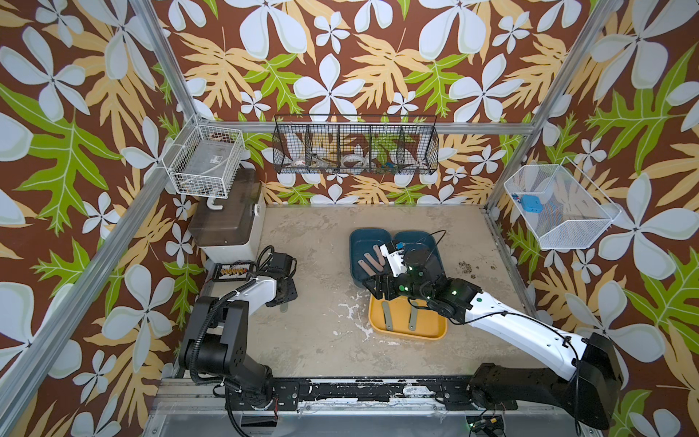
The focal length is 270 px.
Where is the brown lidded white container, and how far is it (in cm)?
(233, 228), 87.8 cm
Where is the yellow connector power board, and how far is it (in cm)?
(222, 271), 98.7 cm
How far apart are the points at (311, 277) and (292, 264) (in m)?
0.201
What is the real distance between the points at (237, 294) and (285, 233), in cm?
62.3
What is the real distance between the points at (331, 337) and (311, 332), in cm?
6.8
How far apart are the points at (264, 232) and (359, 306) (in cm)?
51.5
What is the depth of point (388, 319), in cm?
89.1
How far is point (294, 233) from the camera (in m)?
1.137
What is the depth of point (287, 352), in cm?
83.2
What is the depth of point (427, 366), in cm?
80.9
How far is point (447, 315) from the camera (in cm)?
54.3
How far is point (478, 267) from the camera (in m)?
1.027
